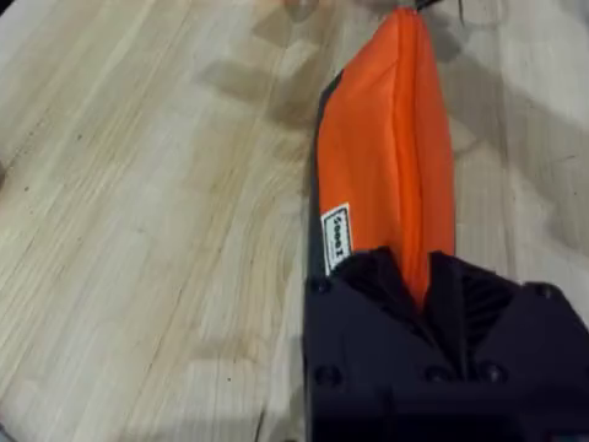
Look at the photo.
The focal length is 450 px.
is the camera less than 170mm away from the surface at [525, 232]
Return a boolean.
false
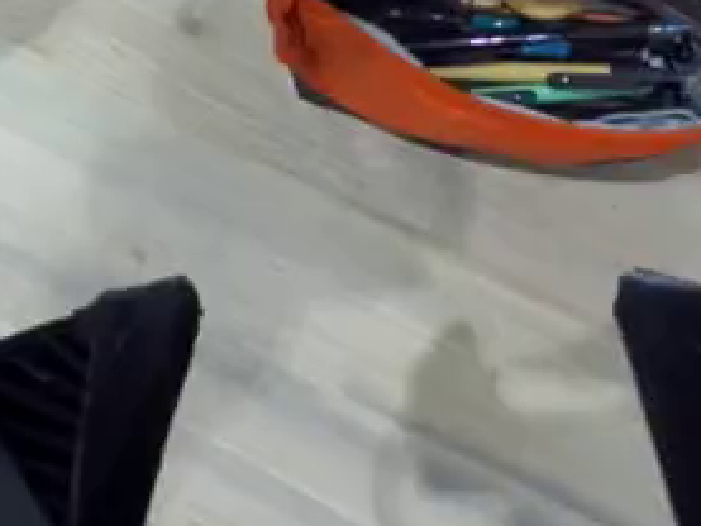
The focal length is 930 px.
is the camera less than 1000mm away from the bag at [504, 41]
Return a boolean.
true
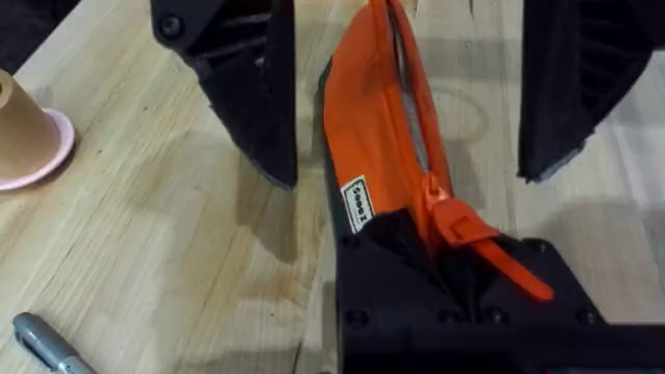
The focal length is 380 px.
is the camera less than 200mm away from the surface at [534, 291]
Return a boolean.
true
